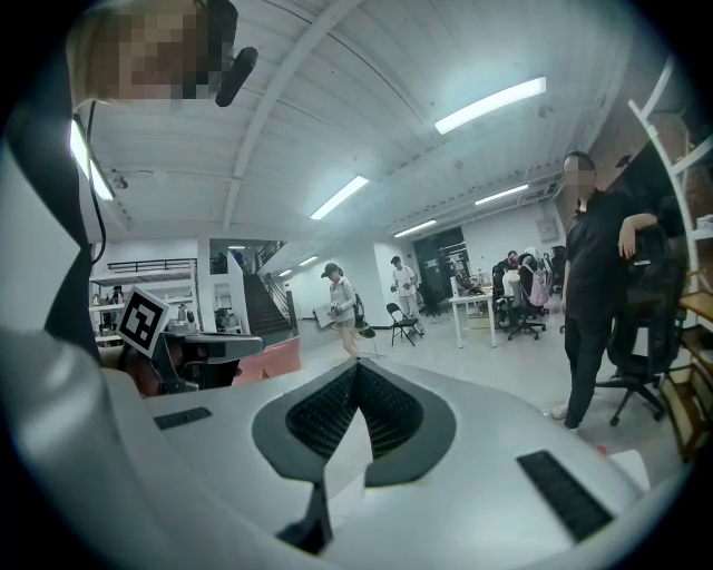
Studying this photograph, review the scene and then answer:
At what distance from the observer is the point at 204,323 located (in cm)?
230.2

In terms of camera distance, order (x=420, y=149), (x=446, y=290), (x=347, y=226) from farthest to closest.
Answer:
(x=446, y=290), (x=347, y=226), (x=420, y=149)

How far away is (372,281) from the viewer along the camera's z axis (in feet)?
14.891

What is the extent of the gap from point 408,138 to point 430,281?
435.3 centimetres

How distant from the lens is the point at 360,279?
4.825 metres

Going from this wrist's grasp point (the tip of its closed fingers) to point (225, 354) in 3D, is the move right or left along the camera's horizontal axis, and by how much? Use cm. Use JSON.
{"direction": "left", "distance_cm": 16.0}

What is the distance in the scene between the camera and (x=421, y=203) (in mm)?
3672

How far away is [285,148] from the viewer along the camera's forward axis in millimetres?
1594

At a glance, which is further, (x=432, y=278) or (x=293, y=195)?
(x=432, y=278)

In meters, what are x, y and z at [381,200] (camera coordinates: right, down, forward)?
(0.460, -1.659, 3.333)

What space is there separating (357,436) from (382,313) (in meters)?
3.446

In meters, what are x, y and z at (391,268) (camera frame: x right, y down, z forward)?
(0.932, -0.325, 4.856)

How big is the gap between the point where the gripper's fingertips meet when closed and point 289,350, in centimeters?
125.8

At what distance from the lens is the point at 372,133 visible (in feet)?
5.284

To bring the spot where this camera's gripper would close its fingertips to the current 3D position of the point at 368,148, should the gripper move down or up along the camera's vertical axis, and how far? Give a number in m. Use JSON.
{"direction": "up", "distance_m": 1.756}

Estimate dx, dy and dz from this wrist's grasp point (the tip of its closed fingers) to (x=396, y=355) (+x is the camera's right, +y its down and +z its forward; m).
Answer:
(0.596, 1.175, 2.458)

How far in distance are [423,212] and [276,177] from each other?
353.9cm

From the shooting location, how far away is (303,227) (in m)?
3.824

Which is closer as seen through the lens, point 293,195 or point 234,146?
point 234,146

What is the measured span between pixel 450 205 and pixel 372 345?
3.713m

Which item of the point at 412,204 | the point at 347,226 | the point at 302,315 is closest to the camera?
the point at 412,204

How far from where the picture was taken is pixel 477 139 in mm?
1503

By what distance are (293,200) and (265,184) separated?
2.064ft

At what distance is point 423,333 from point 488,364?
1798mm

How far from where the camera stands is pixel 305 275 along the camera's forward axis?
5.643 meters

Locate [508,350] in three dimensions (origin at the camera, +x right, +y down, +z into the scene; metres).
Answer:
(1.927, 0.911, 1.670)

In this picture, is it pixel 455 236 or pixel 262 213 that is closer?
pixel 262 213
